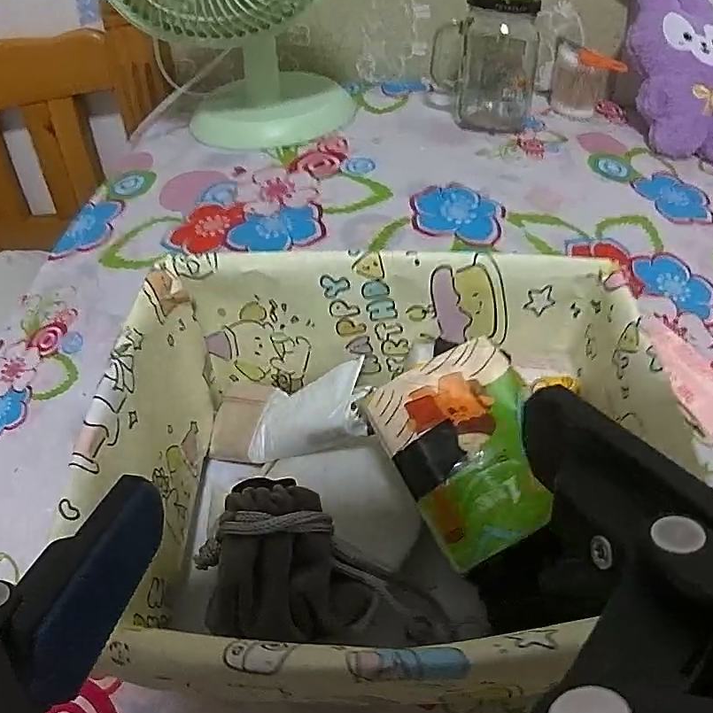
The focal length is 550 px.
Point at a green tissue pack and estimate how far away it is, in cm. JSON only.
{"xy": [468, 460], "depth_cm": 17.8}
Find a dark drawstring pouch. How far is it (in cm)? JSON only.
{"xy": [273, 546], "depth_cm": 16.3}
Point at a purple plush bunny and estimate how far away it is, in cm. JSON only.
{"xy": [688, 73], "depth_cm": 46.6}
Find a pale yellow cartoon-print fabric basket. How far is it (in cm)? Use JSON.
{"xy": [167, 361], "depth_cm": 20.4}
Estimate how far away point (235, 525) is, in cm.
16.4
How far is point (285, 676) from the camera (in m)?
0.105
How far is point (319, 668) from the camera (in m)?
0.106
